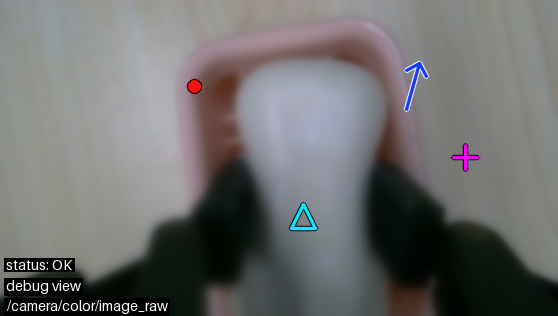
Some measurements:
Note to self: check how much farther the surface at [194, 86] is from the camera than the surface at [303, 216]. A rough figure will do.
3 centimetres
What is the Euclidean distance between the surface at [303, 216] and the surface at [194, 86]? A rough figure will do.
6 centimetres
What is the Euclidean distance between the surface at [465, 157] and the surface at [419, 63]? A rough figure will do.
5 centimetres
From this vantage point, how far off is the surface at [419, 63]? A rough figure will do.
13 centimetres
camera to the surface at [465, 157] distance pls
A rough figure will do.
13 centimetres
